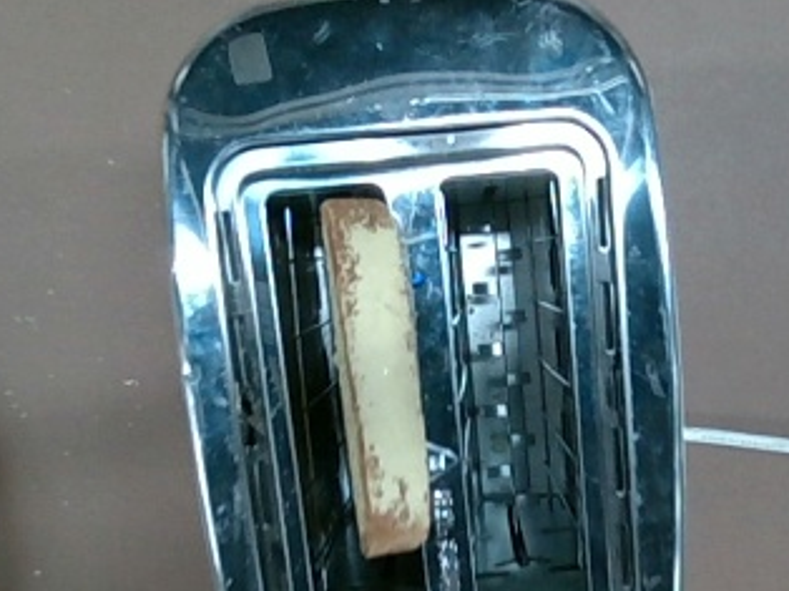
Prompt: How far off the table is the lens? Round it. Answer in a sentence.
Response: It's 48 centimeters up.

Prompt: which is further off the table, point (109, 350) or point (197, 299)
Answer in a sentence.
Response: Point (197, 299) is higher.

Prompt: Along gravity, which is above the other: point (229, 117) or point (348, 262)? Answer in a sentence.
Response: It's point (348, 262).

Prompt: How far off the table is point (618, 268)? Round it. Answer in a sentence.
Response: Its height is 17 centimeters.

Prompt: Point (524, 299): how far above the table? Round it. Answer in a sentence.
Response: It's 9 centimeters up.

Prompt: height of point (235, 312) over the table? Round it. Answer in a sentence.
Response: Its height is 18 centimeters.

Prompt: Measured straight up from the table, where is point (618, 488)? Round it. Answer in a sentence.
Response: Its height is 17 centimeters.

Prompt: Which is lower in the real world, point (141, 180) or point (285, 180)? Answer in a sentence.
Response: It's point (141, 180).

